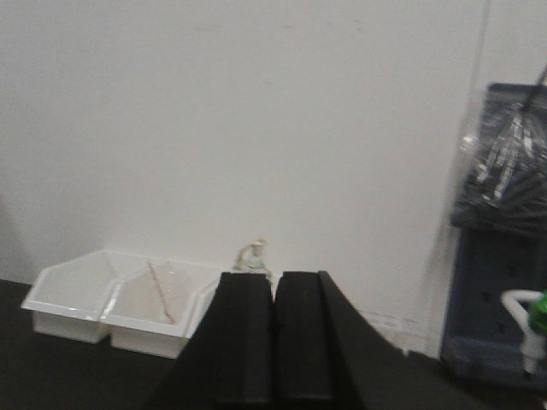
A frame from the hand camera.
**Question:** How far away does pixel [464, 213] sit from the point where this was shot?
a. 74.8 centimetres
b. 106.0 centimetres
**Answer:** a

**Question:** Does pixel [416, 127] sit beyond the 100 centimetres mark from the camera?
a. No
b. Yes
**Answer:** a

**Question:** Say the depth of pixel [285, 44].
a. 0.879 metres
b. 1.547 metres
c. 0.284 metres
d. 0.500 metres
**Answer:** a

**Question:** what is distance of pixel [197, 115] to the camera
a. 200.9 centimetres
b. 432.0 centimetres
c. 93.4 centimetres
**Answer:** c

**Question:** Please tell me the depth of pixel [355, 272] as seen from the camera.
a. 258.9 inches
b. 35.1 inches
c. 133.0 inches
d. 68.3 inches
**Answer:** b

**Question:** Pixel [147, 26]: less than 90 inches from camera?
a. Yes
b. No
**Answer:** a

